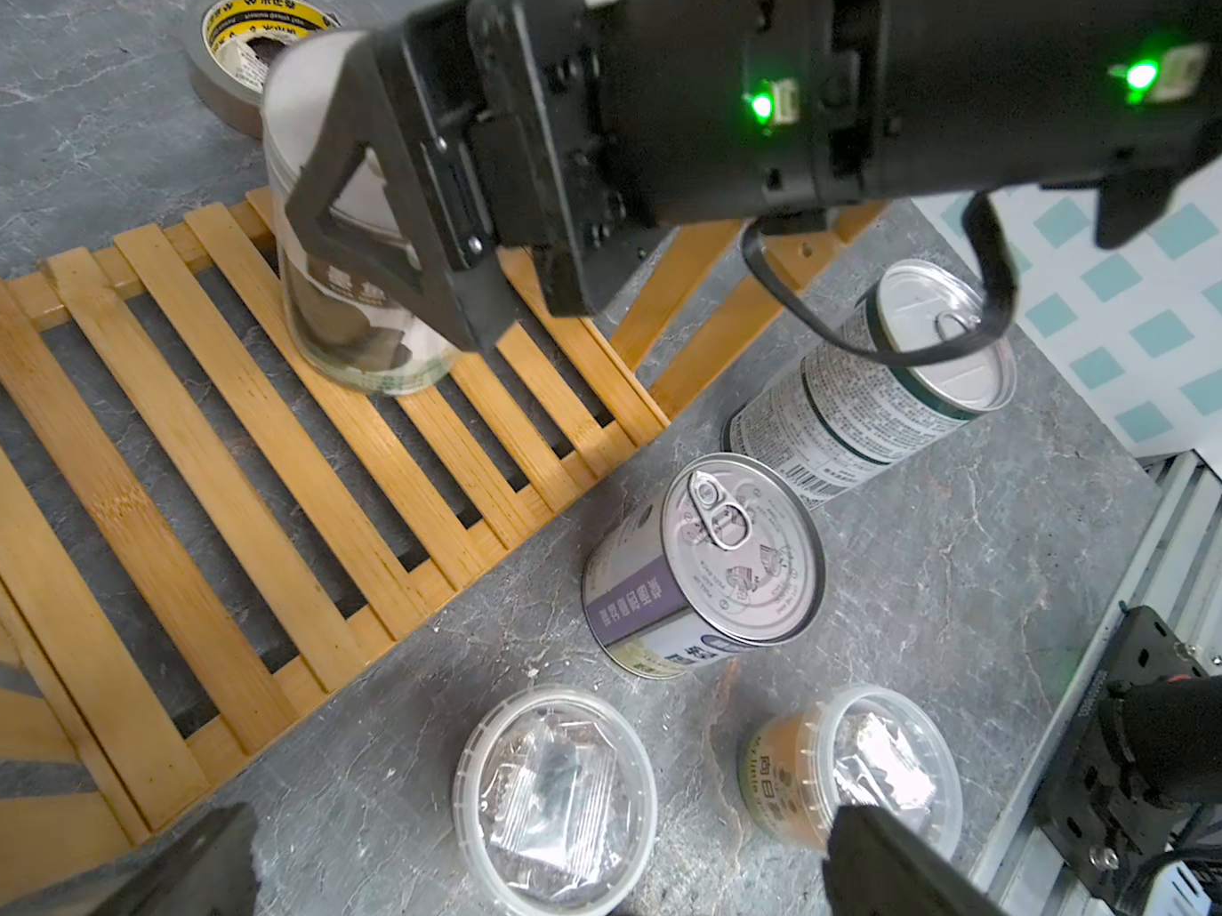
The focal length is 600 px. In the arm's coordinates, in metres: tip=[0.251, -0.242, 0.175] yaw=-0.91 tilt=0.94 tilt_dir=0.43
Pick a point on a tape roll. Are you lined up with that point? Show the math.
Tape roll: pixel (238, 29)
Spot straight below the gripper: (412, 823)
Offset right in the picture ≈ -0.136 m
Offset up in the picture ≈ 0.386 m
Picture right, in the arm's axes = (cos(yaw), sin(yaw)) = (cos(-0.91), sin(-0.91)) = (0.614, -0.790)
Picture up, in the arm's axes = (-sin(yaw), cos(yaw)) = (0.790, 0.614)
Move = offset right · picture right + offset up · picture up = -0.136 · (0.614, -0.790) + 0.386 · (0.790, 0.614) = (0.221, 0.344) m
Target = tip + move = (0.251, -0.242) + (0.221, 0.344) = (0.472, 0.102) m
Distance to move = √(0.221² + 0.344²) = 0.409 m
Lined up (within 0.02 m)? 0.409 ≥ 0.02, so no
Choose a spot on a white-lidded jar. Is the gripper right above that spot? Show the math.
White-lidded jar: pixel (553, 771)
Spot straight below the gripper: (412, 823)
Offset right in the picture ≈ 0.039 m
Offset up in the picture ≈ 0.016 m
Picture right, in the arm's axes = (cos(yaw), sin(yaw)) = (cos(-0.91), sin(-0.91)) = (0.614, -0.790)
Picture up, in the arm's axes = (-sin(yaw), cos(yaw)) = (0.790, 0.614)
Move = offset right · picture right + offset up · picture up = 0.039 · (0.614, -0.790) + 0.016 · (0.790, 0.614) = (0.037, -0.021) m
Target = tip + move = (0.251, -0.242) + (0.037, -0.021) = (0.288, -0.263) m
Distance to move = √(0.037² + (-0.021)²) = 0.043 m
Lined up (within 0.02 m)? 0.043 ≥ 0.02, so no
